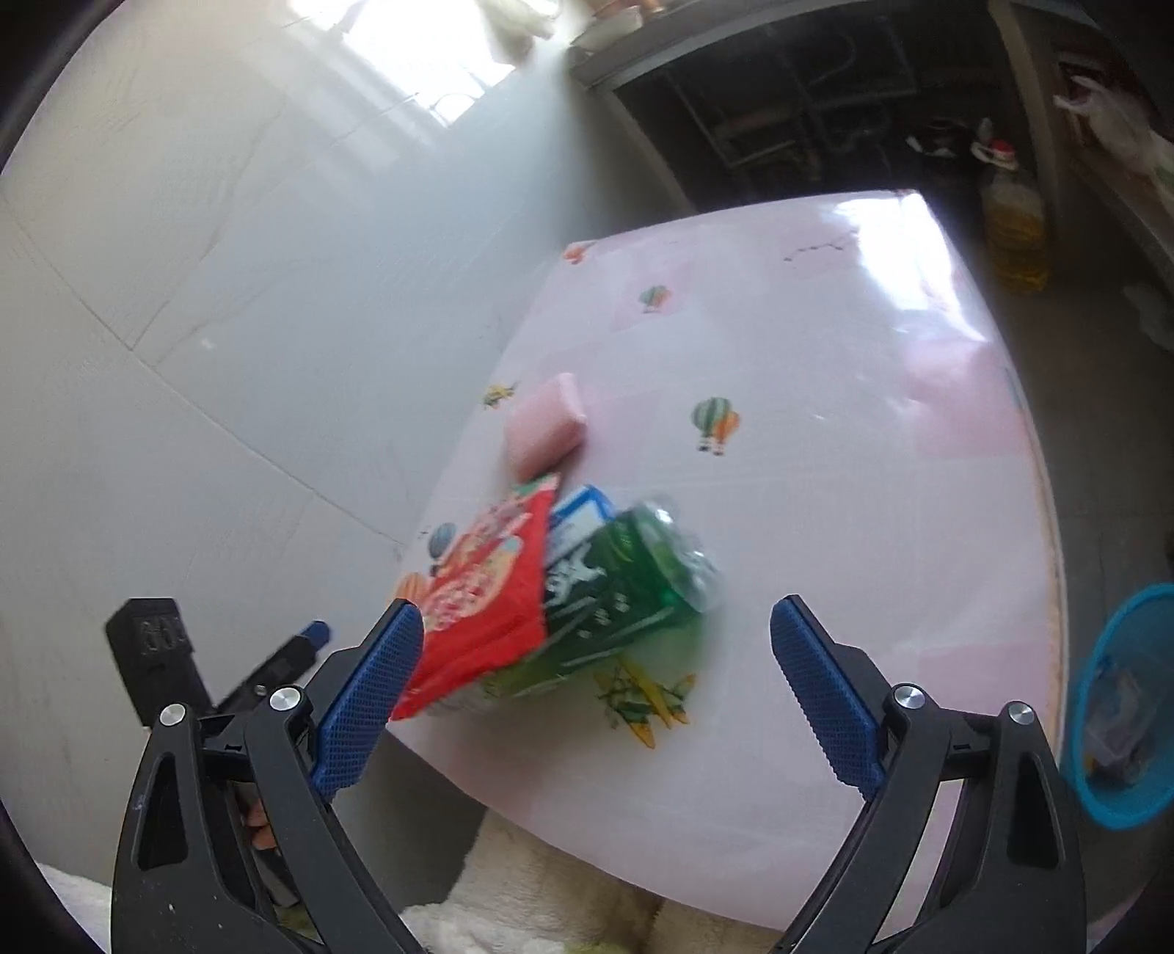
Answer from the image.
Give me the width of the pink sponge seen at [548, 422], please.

roughly 8.2 centimetres

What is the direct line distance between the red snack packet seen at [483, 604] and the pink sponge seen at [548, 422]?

roughly 18.8 centimetres

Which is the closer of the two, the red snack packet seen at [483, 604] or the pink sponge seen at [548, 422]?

the red snack packet

